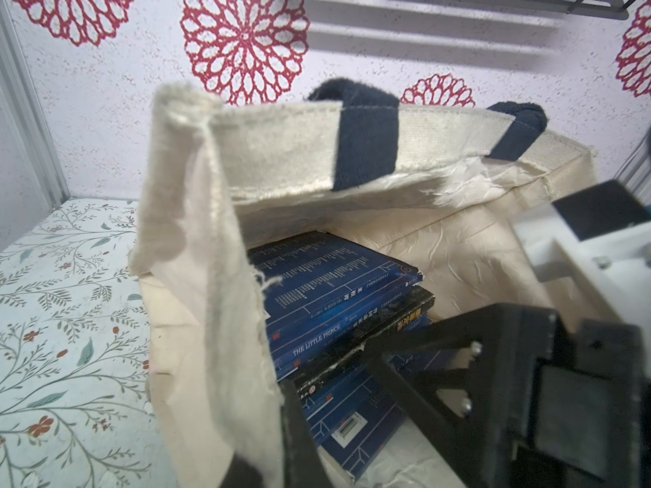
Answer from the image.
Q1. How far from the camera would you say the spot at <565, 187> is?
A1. 0.238 m

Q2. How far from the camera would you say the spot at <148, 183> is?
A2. 0.070 m

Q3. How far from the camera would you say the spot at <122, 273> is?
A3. 0.339 m

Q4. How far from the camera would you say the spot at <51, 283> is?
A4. 0.301 m

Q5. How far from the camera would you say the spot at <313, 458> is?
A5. 0.062 m

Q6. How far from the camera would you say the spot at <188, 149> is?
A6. 0.061 m

